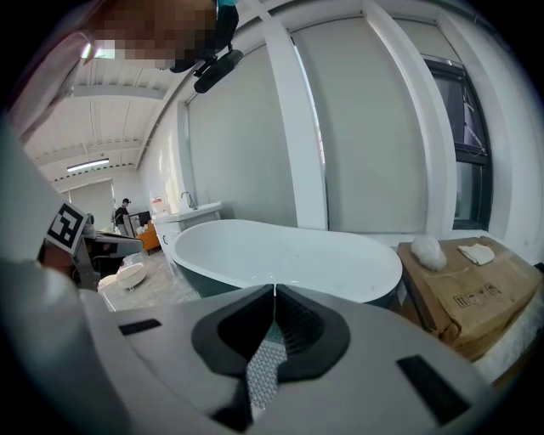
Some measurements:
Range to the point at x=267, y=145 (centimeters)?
105.5 cm
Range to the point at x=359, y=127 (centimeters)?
69.6 cm
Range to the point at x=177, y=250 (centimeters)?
63.4 cm
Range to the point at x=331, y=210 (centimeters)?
96.3 cm
